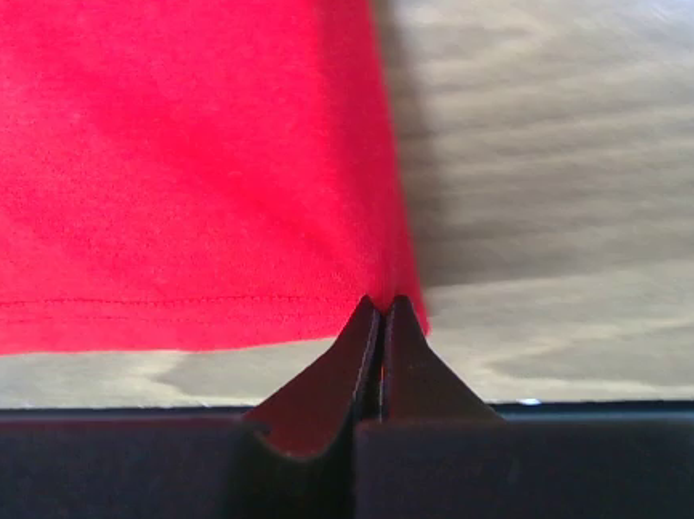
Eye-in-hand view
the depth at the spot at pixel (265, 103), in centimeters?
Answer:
about 12.8 cm
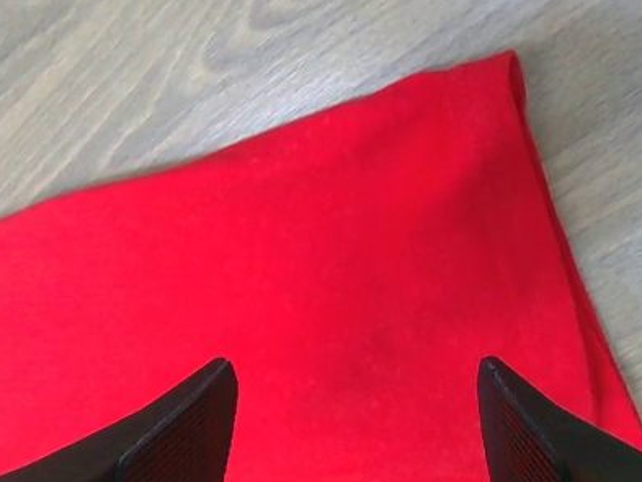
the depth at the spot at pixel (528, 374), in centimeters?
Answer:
about 21.3 cm
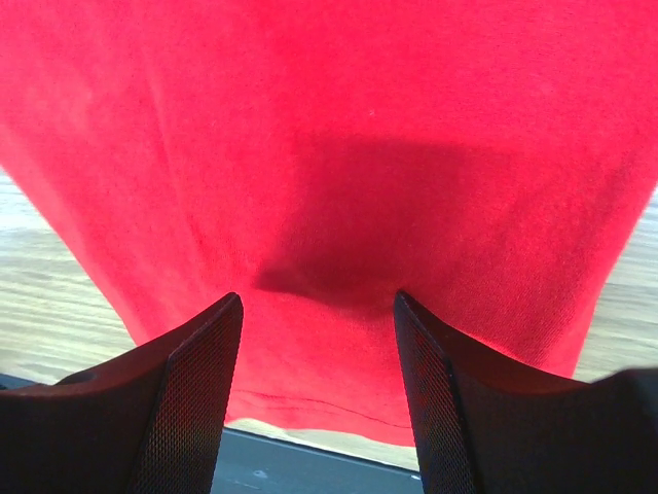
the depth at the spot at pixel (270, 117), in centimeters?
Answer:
about 12.2 cm
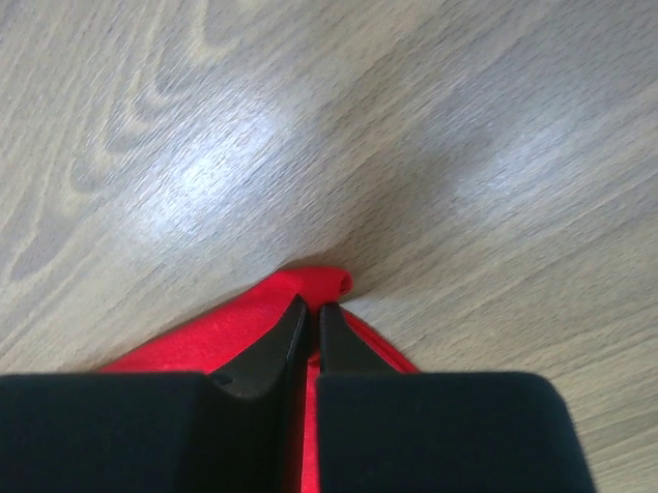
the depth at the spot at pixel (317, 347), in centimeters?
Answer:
about 14.3 cm
